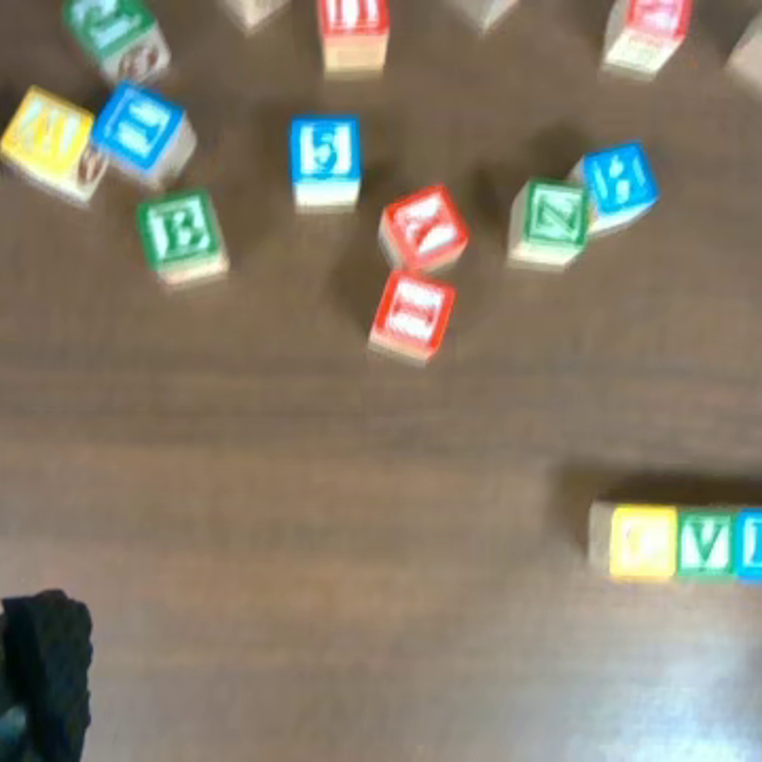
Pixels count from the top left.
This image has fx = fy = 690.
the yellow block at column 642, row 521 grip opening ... 29mm
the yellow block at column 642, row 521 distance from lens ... 312mm
